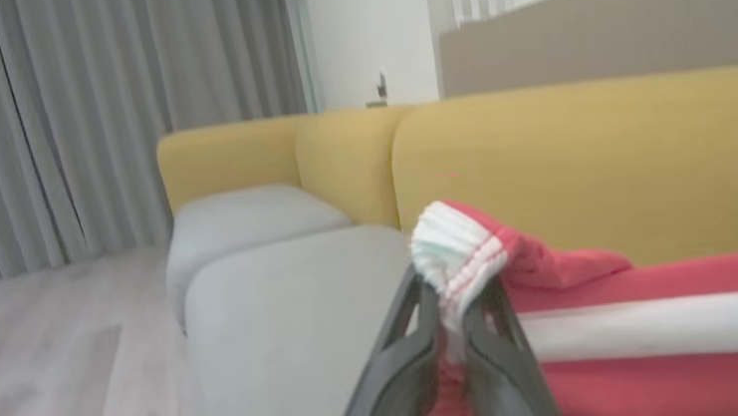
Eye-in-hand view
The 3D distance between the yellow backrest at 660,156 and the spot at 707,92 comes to 10 centimeters.
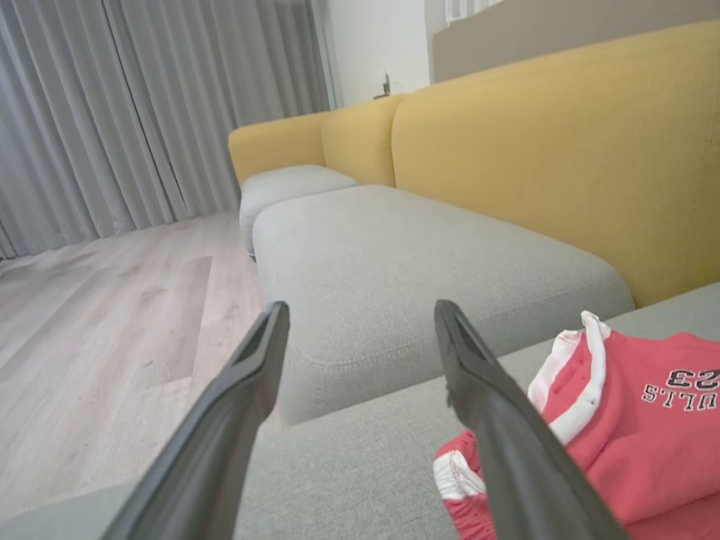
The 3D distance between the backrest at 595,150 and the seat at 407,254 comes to 37 centimeters.
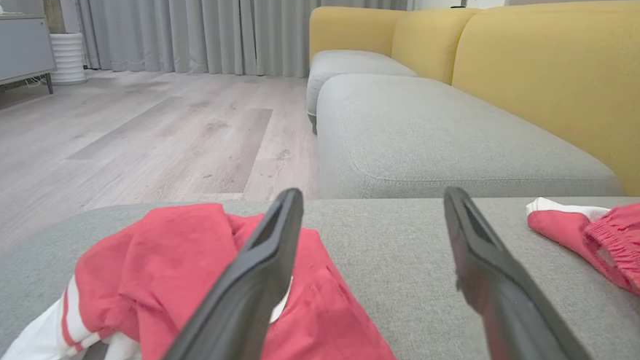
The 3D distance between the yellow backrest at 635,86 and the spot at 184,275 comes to 86 centimeters.
